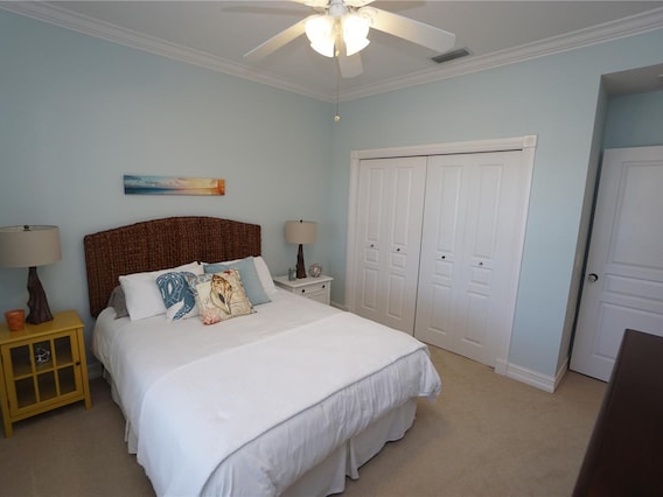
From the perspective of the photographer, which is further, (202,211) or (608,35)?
(202,211)

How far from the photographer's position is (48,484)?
1.73m

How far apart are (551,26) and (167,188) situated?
3121mm

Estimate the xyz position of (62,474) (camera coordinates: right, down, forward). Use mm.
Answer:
(-1445, 1214, 1806)

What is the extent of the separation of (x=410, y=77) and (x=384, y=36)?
86cm

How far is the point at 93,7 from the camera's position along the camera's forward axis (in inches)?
86.7

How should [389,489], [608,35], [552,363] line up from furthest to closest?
[552,363]
[608,35]
[389,489]

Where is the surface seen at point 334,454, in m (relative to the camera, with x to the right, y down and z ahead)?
(0.02, 1.05, 1.71)

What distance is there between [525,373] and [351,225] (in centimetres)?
228

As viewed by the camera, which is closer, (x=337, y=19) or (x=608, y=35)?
(x=337, y=19)

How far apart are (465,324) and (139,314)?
279 centimetres

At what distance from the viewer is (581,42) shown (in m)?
2.36

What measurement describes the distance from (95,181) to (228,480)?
7.81ft

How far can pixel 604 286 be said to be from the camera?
289cm

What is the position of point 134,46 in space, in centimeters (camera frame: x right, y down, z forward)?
(-152, -156, 260)

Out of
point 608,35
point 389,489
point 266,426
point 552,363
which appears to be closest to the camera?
point 266,426

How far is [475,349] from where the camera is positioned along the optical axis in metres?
3.19

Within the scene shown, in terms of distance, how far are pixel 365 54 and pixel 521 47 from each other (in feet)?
3.89

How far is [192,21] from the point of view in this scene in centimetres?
234

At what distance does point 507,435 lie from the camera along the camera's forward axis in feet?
7.23

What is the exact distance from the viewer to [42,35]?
2250mm

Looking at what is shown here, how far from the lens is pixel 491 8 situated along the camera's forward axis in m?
2.06

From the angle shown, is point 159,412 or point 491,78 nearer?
point 159,412
